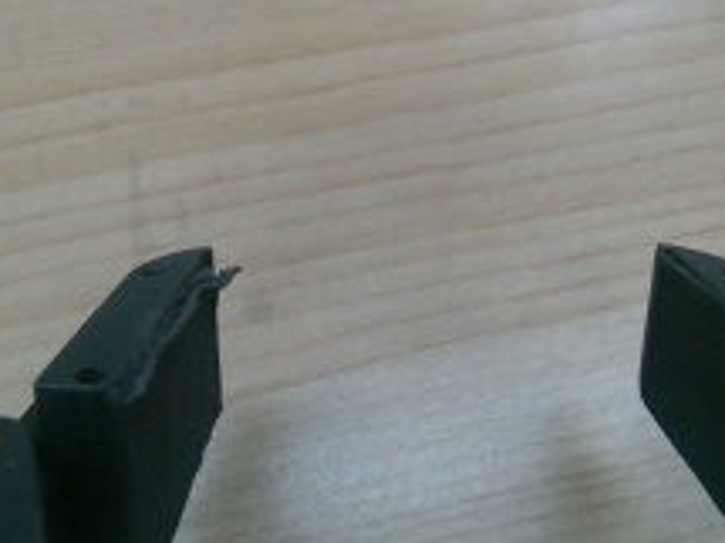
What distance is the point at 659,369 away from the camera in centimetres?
9.8

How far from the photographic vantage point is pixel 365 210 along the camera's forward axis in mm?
147

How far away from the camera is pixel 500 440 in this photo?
0.125 m

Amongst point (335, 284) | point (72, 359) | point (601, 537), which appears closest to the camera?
point (72, 359)

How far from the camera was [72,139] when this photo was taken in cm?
15.5

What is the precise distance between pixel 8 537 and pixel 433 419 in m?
0.082

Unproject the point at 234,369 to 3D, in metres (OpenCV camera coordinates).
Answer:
(-0.023, 0.017, 0.131)

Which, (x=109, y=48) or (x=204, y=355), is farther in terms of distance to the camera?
(x=109, y=48)

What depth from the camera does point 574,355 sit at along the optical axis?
0.436 ft

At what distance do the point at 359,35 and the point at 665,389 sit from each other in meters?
0.110

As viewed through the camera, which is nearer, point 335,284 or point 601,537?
point 601,537

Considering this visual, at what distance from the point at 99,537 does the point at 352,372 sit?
6.5 centimetres

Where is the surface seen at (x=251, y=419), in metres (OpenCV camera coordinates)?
(-0.019, 0.025, 0.127)

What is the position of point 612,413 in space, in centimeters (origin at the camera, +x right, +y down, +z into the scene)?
(4.3, 2.5, 12.8)

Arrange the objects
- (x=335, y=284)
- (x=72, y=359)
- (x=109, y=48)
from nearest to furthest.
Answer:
(x=72, y=359) → (x=335, y=284) → (x=109, y=48)

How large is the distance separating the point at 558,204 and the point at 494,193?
0.013 metres

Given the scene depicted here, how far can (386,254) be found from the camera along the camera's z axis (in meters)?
0.142

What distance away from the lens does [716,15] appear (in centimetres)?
17.4

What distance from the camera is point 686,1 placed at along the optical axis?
0.578 ft

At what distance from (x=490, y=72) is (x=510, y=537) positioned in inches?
3.91

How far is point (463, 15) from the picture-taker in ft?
0.569

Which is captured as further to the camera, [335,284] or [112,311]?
[335,284]

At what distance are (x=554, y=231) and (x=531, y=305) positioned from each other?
0.018 meters
